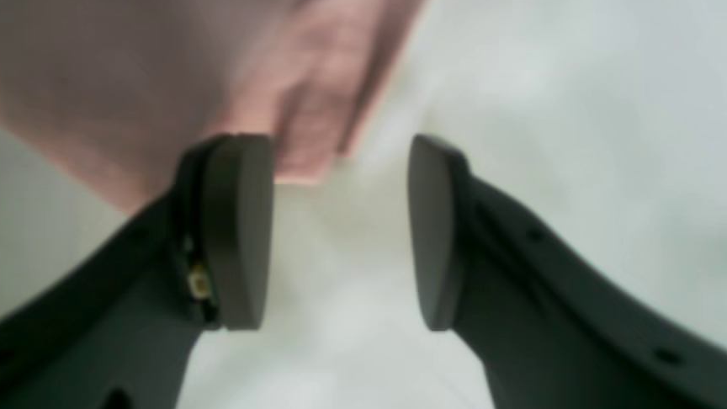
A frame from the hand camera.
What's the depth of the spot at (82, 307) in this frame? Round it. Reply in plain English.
Relative to the camera, the spot at (82, 307) sits at a depth of 6 cm.
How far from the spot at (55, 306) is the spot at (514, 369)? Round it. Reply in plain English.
The vector from the spot at (514, 369) to the spot at (55, 306) has a length of 7 cm.
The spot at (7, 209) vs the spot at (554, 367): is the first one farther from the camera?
Yes.
